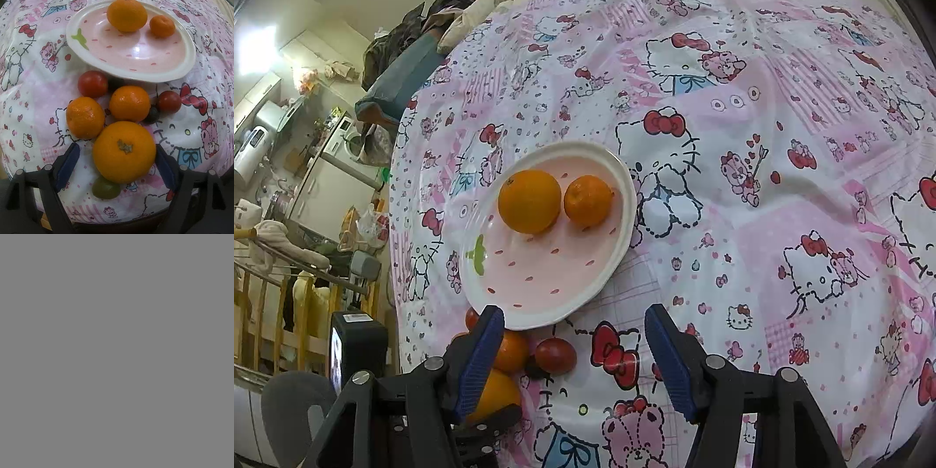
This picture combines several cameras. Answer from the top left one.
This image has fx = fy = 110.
The green grape at (x=106, y=188) closer than 51 mm to the lens? -> no
Work out how far the white plate at (x=185, y=67) is from the camera's viewpoint. [mm] -> 116 mm
In this image, which is closer: the point at (x=101, y=195) or the point at (x=145, y=178)? -> the point at (x=101, y=195)
The point at (x=122, y=67) is how far from the camera? [mm] -> 123 mm
Looking at this photo, is the point at (x=128, y=90) or the point at (x=114, y=58) farther from where the picture was taken? -> the point at (x=114, y=58)
Range to the point at (x=125, y=24)? [mm] -> 116 mm
